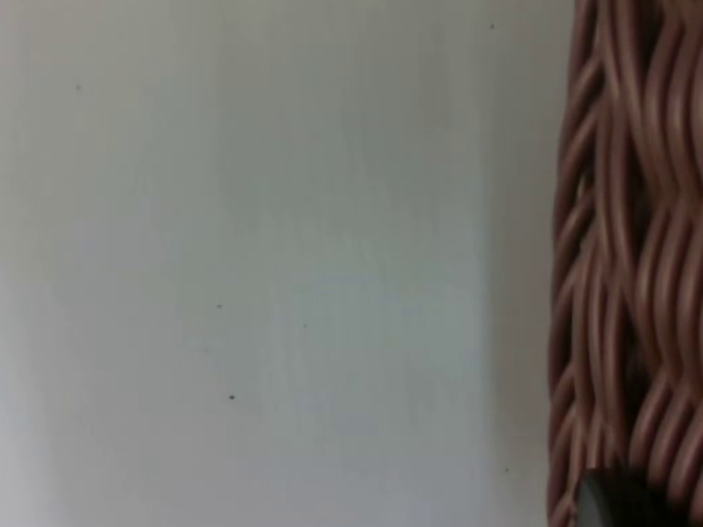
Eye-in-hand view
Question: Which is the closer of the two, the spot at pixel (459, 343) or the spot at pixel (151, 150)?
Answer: spot at pixel (151, 150)

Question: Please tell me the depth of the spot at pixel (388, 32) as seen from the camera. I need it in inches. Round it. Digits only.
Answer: 9

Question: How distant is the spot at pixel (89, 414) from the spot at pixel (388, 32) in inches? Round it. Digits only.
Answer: 5

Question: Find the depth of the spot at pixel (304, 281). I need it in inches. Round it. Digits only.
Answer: 9

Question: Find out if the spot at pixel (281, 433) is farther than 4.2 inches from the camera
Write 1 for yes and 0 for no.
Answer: 1

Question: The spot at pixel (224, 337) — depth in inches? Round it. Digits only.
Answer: 9

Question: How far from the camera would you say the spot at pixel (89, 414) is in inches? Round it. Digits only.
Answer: 8

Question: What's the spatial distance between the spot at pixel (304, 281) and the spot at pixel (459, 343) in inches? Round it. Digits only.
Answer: 2

